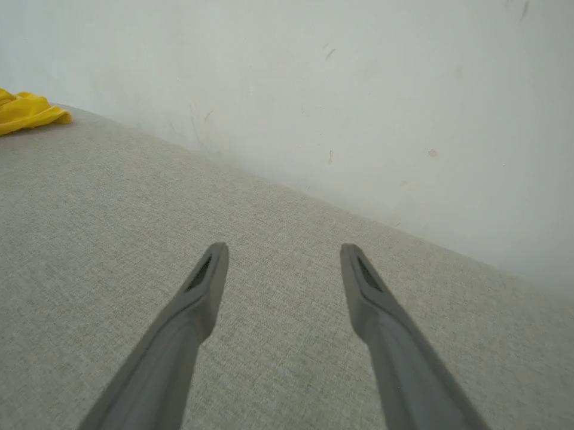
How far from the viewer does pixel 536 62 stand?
0.856 feet

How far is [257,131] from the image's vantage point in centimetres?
46.1

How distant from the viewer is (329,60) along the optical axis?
0.353 metres

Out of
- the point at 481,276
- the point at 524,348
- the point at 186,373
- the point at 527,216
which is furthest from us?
the point at 527,216

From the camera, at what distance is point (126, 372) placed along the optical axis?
0.061 m

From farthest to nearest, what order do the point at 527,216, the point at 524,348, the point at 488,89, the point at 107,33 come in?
the point at 107,33 → the point at 527,216 → the point at 488,89 → the point at 524,348

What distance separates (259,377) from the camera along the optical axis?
144mm

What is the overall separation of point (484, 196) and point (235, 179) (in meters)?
0.287

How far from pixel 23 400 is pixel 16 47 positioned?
3.151 feet

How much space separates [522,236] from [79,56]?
2.739ft

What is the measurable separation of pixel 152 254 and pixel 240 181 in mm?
141

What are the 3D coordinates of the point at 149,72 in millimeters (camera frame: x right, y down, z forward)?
(-245, -255, 516)

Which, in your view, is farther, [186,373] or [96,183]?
[96,183]

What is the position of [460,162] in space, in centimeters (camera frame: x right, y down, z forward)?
(19.9, -6.0, 33.7)

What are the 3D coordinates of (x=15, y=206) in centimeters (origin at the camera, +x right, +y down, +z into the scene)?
(-21.1, -0.6, 22.0)

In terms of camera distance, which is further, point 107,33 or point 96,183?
point 107,33

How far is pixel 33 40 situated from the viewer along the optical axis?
650 mm

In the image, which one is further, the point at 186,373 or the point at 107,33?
the point at 107,33

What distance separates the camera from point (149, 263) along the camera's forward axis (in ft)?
0.634

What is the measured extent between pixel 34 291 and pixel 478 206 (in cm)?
42.0

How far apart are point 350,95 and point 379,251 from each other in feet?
0.688

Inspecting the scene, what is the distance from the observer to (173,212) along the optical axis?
245mm

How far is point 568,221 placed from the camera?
310mm
